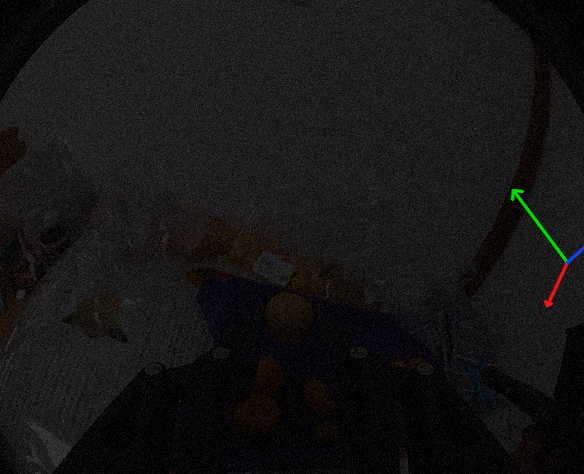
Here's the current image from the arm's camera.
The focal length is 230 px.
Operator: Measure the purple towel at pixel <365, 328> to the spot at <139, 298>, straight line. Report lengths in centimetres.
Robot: About 32.5 centimeters.
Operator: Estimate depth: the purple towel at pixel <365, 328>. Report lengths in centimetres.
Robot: About 32.7 centimeters.
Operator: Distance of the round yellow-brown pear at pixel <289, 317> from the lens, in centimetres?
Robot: About 11.0 centimeters.
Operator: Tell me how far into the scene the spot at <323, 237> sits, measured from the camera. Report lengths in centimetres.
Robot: About 39.4 centimeters.
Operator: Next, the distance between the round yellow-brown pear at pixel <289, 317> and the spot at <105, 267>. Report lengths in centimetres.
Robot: About 22.4 centimeters.
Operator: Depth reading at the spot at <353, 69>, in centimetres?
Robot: About 29.3 centimeters.
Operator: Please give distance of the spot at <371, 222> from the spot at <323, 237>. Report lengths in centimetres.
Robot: About 9.9 centimeters.
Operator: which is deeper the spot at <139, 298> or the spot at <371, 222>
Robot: The spot at <371, 222>.
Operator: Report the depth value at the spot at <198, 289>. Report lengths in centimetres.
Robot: About 28.0 centimeters.
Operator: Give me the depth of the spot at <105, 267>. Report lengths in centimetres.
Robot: About 19.2 centimeters.
